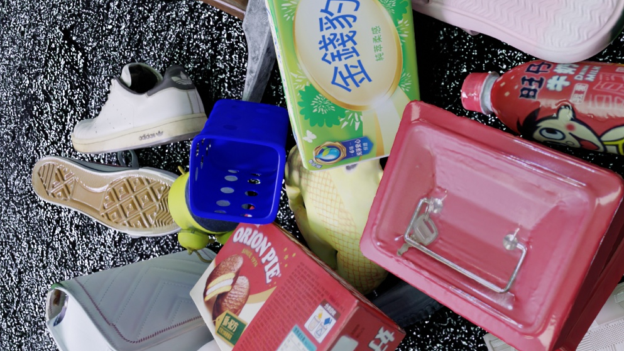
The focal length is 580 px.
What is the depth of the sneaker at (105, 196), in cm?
76.9
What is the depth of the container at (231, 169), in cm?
57.2
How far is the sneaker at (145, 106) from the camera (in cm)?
72.7
